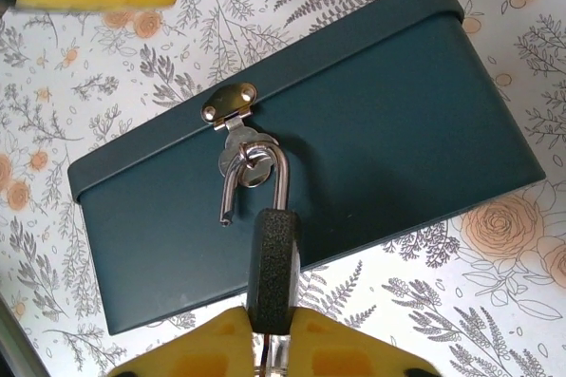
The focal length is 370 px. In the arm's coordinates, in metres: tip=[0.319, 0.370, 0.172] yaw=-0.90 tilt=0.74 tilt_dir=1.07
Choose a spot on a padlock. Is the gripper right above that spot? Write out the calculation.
Padlock: at (275, 251)
Going straight down, the gripper lands at: (347, 294)
Offset right in the image ≈ 0.004 m
Offset up in the image ≈ 0.019 m
Image right, in the arm's axes = (cos(yaw), sin(yaw)) = (cos(-0.90), sin(-0.90)) = (0.622, -0.783)
Image up, in the arm's axes = (-sin(yaw), cos(yaw)) = (0.783, 0.622)
Move = offset right × image right + offset up × image up = 0.004 × (0.622, -0.783) + 0.019 × (0.783, 0.622) = (0.017, 0.009) m
New position = tip + move = (0.319, 0.370) + (0.017, 0.009) = (0.336, 0.379) m
Distance to move = √(0.017² + 0.009²) = 0.019 m
Lined up (within 0.02 m)? 0.019 < 0.02, so yes
